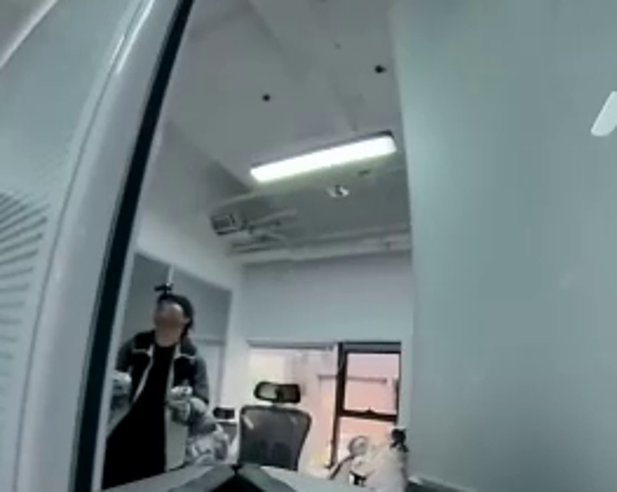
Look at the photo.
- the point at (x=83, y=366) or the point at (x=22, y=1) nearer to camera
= point at (x=83, y=366)
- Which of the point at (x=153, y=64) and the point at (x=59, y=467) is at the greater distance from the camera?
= point at (x=153, y=64)
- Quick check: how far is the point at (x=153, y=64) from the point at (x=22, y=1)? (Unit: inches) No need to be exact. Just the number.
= 118
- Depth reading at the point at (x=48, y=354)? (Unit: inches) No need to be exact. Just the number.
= 11
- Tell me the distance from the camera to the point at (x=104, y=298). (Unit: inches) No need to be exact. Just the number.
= 13
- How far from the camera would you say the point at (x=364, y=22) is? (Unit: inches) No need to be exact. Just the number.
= 87
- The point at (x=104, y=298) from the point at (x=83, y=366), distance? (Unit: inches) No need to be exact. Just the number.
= 3
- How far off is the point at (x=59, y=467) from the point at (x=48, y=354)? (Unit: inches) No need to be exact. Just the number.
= 5
